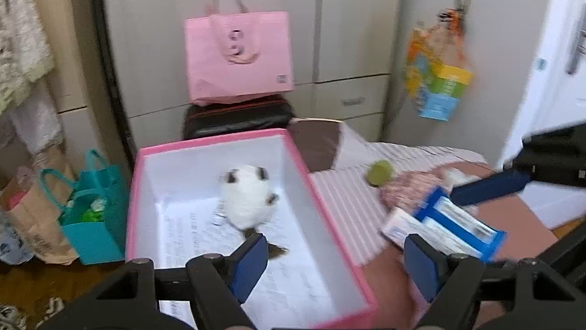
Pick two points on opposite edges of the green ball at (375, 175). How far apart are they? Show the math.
True span ≈ 5.0 cm
Edge pixels: (365, 181), (392, 165)
Apparent span = sqrt((392 - 365)^2 + (181 - 165)^2) = 31 px
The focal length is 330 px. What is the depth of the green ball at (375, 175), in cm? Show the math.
Depth = focal length * true span / apparent span = 330 * 5.0 / 31 = 53.2 cm
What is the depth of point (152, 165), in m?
0.388
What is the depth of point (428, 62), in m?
0.923
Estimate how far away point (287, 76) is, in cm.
94.3
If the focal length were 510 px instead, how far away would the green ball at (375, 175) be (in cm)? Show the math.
Depth = focal length * true span / apparent span = 510 * 5.0 / 31 = 82.3 cm
